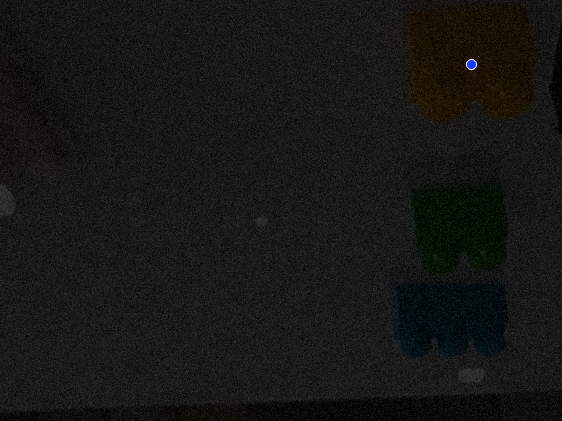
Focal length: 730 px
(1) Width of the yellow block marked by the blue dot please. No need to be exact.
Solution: 6 cm.
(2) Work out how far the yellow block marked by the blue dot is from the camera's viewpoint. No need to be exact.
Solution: 37 cm.
